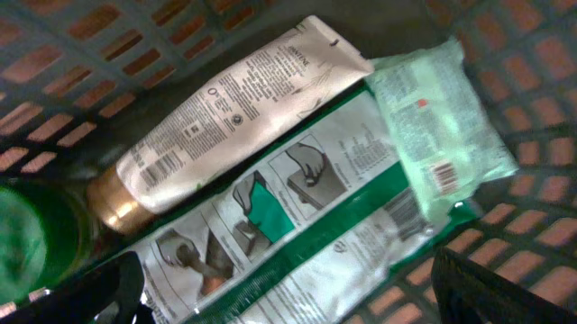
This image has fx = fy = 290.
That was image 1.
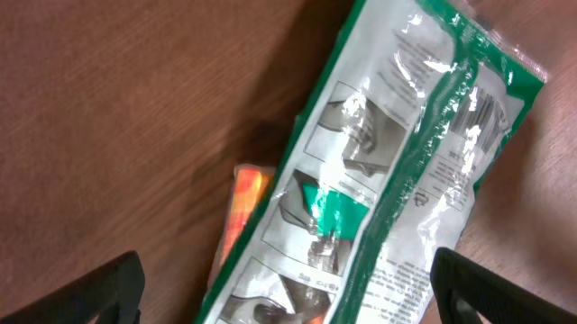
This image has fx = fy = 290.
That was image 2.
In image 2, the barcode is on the right.
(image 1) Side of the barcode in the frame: left.
